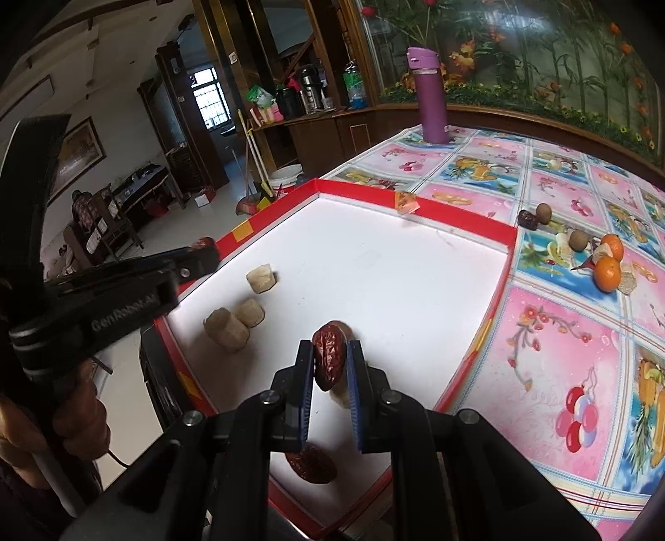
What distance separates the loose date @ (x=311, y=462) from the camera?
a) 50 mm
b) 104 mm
b)
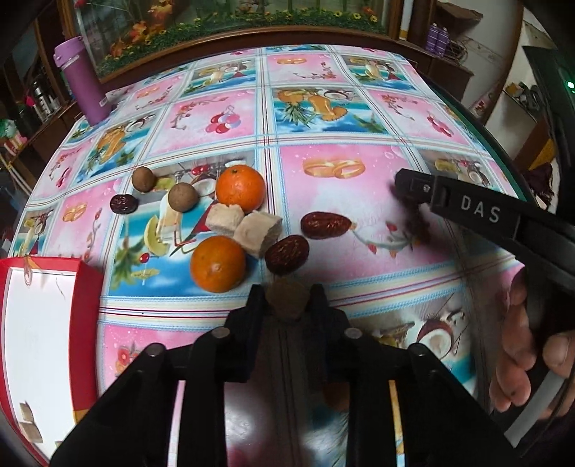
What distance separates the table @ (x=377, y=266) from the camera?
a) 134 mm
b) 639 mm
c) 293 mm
a)
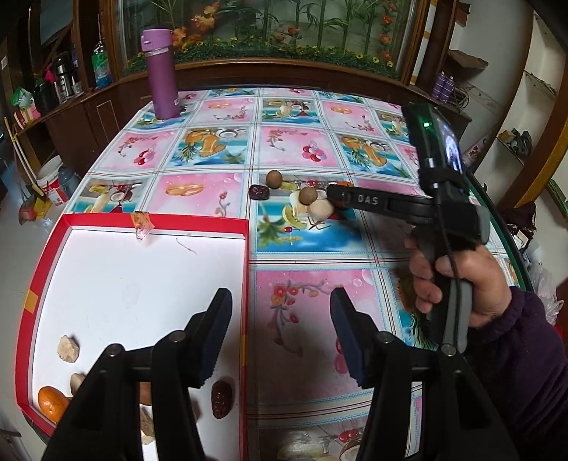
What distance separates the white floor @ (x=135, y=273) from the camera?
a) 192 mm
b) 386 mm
a)
